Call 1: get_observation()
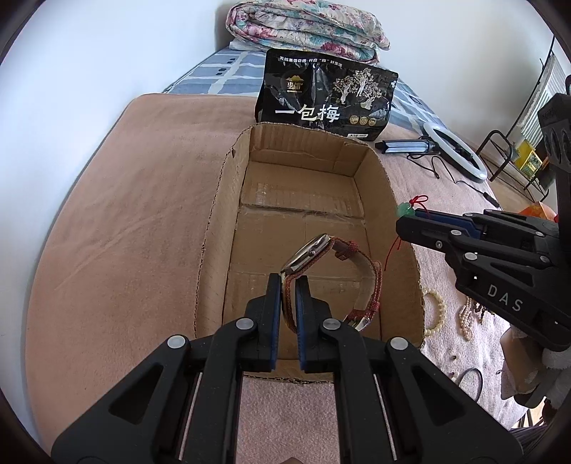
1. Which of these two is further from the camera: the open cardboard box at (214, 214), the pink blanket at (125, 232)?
the pink blanket
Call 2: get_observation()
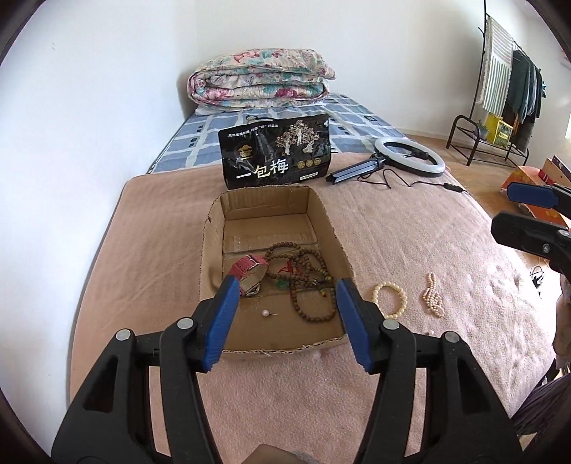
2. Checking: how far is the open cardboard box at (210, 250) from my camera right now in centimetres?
approx. 29.4 centimeters
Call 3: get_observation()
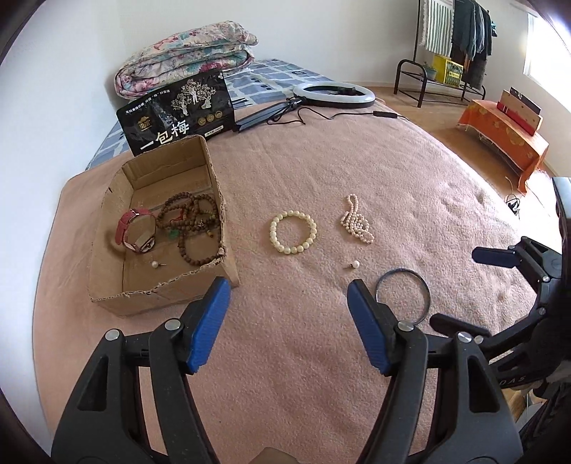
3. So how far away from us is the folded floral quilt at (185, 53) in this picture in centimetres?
approx. 73.2 centimeters
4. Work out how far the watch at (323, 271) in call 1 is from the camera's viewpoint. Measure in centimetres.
approx. 21.9 centimeters
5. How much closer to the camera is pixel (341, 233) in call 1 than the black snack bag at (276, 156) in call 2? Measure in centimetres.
18.4 centimeters
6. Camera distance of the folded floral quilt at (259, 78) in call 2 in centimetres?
approx. 90.1 centimeters
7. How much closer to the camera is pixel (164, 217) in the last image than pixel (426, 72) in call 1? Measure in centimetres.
81.4 centimeters
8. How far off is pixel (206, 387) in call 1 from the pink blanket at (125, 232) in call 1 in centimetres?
approx. 23.1 centimeters
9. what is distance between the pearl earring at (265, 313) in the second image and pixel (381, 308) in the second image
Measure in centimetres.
approx. 16.0 centimeters
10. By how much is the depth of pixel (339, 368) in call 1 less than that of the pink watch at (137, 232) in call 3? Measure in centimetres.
21.2 centimeters
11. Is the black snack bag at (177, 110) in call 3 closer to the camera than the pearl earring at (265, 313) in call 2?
no
